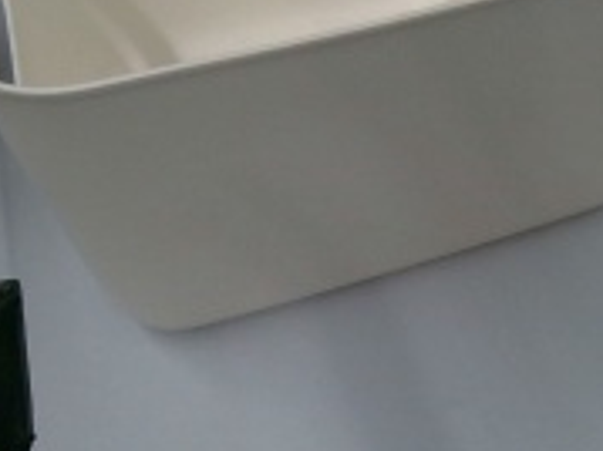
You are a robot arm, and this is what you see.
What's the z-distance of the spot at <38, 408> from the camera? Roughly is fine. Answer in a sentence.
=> I'd estimate 284mm.
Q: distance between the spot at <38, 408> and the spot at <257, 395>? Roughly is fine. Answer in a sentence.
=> It comes to 85mm.
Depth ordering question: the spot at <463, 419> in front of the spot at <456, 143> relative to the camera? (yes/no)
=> no
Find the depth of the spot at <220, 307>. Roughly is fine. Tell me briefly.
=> 283mm.
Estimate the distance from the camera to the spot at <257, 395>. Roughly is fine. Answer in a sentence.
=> It's roughly 282mm from the lens.
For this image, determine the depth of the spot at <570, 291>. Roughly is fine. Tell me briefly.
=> Somewhere near 302mm.
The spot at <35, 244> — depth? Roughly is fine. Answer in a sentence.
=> That's 329mm.
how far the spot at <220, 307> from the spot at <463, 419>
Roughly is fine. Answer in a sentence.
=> I'd say 101mm.
